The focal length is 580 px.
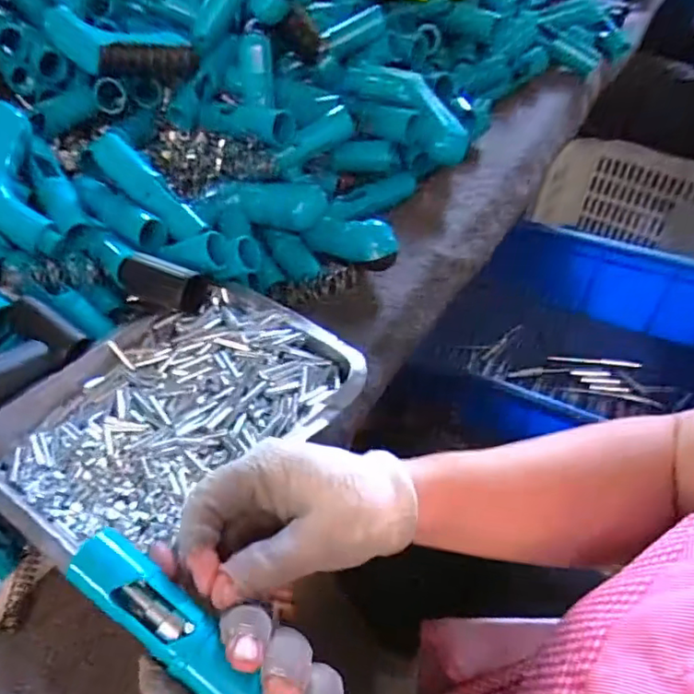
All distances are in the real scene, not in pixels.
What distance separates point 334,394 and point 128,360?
15.9 centimetres

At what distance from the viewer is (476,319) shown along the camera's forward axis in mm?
961

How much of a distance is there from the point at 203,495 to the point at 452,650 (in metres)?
0.352

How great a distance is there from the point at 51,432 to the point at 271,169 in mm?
317

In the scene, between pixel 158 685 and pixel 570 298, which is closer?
pixel 158 685

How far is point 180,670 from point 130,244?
35.8cm

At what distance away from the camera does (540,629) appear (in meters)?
0.467

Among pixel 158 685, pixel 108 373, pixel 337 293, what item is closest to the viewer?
pixel 158 685

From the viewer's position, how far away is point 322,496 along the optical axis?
261mm

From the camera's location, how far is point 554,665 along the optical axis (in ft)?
0.883

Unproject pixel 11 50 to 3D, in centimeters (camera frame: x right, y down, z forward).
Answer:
(-33.9, -28.9, 60.4)

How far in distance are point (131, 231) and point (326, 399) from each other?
227 mm

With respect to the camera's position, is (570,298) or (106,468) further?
(570,298)

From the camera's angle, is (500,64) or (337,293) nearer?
(337,293)

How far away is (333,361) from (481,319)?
1.836ft

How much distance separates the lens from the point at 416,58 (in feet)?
2.390

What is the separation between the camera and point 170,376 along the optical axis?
422mm

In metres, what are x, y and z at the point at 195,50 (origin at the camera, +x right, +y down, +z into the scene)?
(-0.158, -0.290, 0.634)

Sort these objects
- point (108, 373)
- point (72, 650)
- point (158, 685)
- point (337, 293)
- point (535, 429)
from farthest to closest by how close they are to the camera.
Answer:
point (535, 429) → point (337, 293) → point (108, 373) → point (72, 650) → point (158, 685)

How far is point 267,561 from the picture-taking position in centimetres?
24.0

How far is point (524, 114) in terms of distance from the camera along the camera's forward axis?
815mm

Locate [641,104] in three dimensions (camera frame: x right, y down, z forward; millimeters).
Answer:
(550, -442, 1298)

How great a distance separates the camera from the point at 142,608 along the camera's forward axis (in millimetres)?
231
